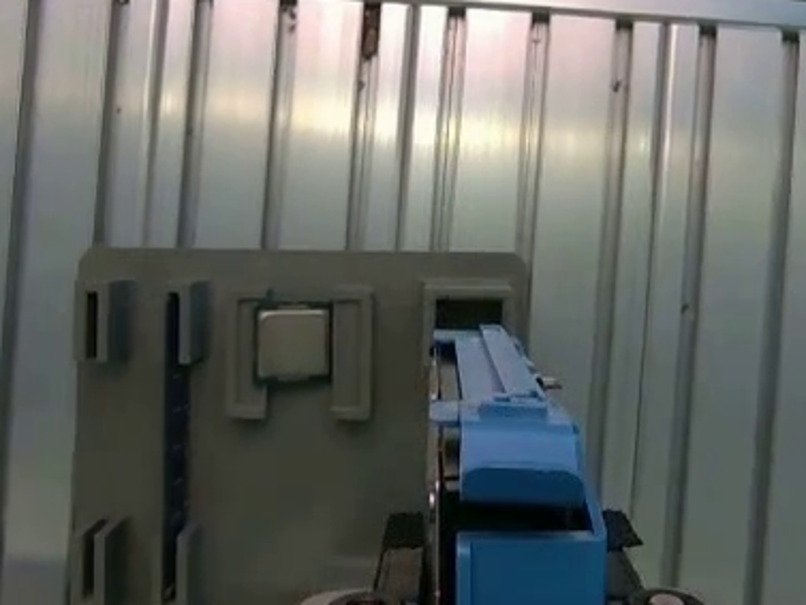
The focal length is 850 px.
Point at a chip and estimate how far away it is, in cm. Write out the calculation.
Location: (289, 340)
Edges: (292, 306), (292, 381)
Size in pixels = 381 - 306 = 75 px
Real size ~ 3.4 cm
Depth = focal length * real size / size in pixels = 850 * 3.4 / 75 = 38.5 cm
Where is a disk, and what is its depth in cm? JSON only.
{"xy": [514, 554], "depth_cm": 11.8}
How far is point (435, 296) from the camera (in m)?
0.355
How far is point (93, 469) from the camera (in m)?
0.390
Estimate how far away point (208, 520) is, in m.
0.389
